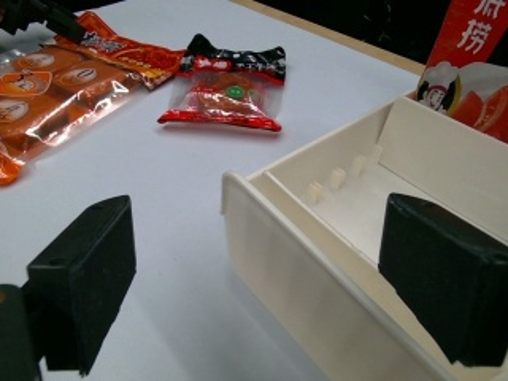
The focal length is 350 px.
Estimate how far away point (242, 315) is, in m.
0.19
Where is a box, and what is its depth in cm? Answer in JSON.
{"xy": [304, 208], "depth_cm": 16.9}
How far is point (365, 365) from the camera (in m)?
0.13
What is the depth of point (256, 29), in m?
0.49
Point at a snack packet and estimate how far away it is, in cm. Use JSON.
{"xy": [227, 91], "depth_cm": 32.6}
